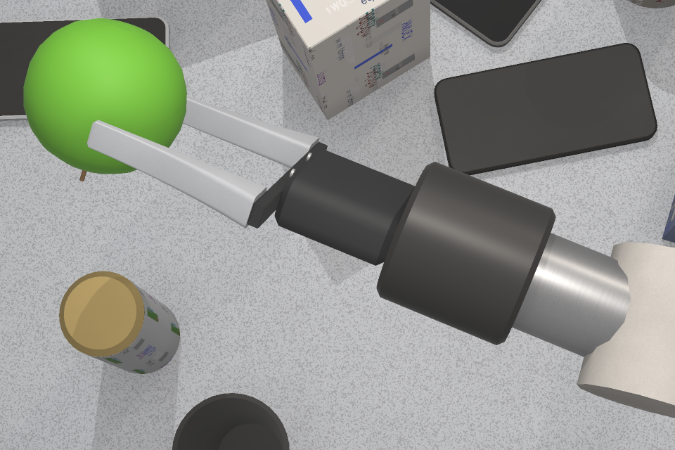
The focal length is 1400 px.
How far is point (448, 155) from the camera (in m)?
0.990
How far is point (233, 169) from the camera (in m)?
1.005
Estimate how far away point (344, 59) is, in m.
0.903
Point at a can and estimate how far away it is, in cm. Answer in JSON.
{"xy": [119, 323], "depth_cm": 85.3}
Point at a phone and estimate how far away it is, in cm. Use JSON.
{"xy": [545, 109], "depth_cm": 99.1}
